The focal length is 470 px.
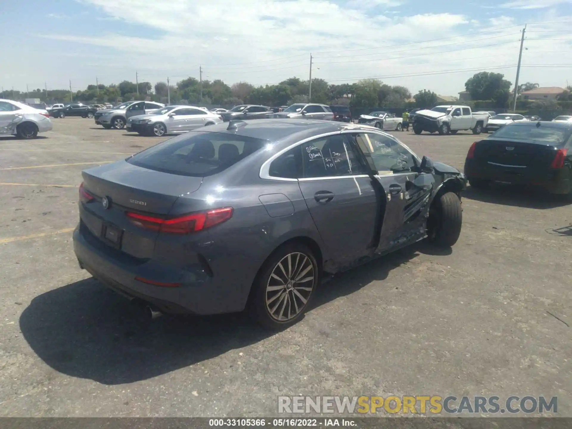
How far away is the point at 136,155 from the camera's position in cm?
441

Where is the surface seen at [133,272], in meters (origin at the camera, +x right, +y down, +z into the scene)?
(-1.08, 0.41, 3.34)

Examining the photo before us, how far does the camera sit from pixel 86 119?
136ft

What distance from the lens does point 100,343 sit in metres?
3.61

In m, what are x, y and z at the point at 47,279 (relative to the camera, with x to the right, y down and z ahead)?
(-2.35, 0.64, 4.68)

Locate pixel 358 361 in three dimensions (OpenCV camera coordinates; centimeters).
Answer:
(53, 109, 351)

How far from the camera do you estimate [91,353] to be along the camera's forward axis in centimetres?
348

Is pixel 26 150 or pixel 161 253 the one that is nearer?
pixel 161 253

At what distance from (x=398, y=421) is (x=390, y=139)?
321 cm

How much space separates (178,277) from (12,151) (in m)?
13.4

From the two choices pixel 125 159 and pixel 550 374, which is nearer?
pixel 550 374

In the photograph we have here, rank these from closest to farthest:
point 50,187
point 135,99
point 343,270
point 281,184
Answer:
1. point 281,184
2. point 343,270
3. point 50,187
4. point 135,99

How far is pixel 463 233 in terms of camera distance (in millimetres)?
6836

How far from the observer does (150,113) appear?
74.4 ft

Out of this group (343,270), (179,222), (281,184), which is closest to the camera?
(179,222)

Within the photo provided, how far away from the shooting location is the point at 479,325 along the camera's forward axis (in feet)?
13.5

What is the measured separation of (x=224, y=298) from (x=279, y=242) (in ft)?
1.93

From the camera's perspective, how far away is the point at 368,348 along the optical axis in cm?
368

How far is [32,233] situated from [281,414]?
4.56 meters

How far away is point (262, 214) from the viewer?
11.5 feet

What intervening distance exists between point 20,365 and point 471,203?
7.79 m

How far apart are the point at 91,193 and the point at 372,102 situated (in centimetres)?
7690

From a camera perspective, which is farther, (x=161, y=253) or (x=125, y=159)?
(x=125, y=159)
